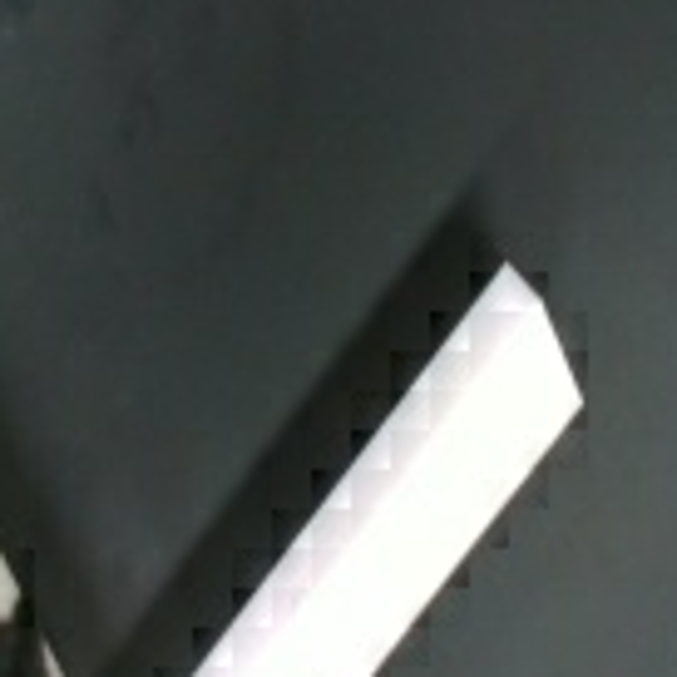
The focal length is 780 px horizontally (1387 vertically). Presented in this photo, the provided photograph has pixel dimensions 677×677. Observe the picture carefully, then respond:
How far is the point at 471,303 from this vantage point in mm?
237

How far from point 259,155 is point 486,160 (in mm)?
67

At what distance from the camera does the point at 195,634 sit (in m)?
0.244

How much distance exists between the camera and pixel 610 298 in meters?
0.241

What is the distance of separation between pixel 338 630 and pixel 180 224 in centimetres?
7.9

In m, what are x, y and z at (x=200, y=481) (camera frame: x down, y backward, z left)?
(0.024, -0.237, 0.042)

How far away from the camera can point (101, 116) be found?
22.1 centimetres

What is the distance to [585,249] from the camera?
238mm

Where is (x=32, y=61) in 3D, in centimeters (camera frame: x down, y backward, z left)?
(-4.4, -21.7, 8.7)

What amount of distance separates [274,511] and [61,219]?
0.261ft

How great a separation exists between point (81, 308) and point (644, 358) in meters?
0.171

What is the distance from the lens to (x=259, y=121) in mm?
225

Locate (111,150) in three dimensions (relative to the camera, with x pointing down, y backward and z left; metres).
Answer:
(-0.030, -0.222, 0.066)

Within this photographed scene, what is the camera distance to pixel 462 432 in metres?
0.212

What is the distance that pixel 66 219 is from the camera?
0.734 feet

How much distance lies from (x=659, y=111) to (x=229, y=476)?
14.3 cm

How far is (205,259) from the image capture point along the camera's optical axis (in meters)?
0.229

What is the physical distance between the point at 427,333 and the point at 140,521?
0.093 m
